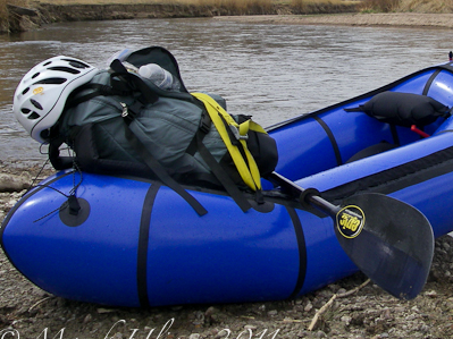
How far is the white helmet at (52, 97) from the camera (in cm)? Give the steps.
Opposite edges: (84, 61), (30, 136)
True size ≈ 32.5 cm
Apparent size = √((84 - 30)² + (136 - 61)²) = 92 px
Focal length ≈ 610 px
Distance = focal length × true size / apparent size = 610 × 32.5 / 92 = 215.5 cm
